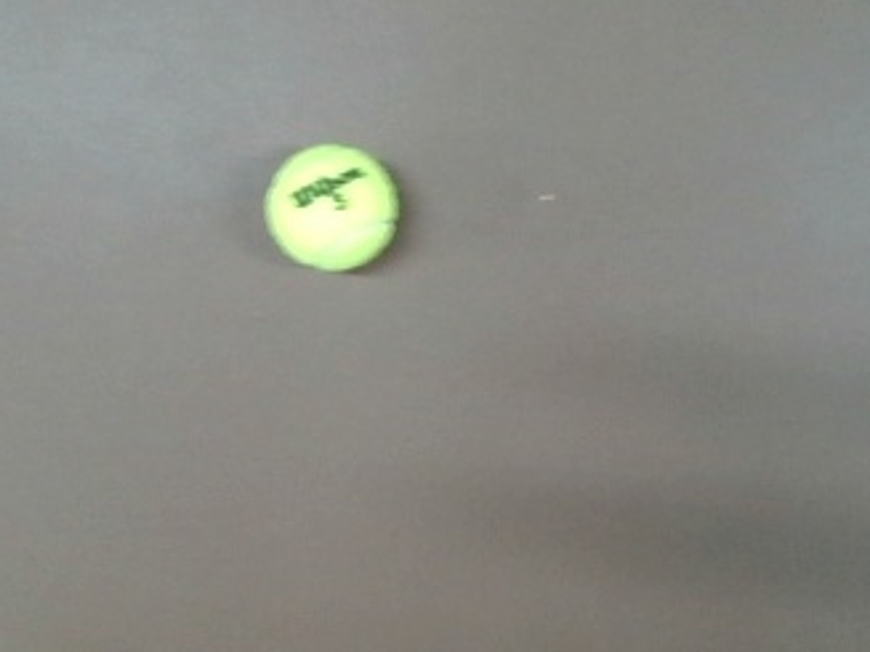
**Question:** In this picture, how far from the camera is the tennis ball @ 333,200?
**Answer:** 544 mm

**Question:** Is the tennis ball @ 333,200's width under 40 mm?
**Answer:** no

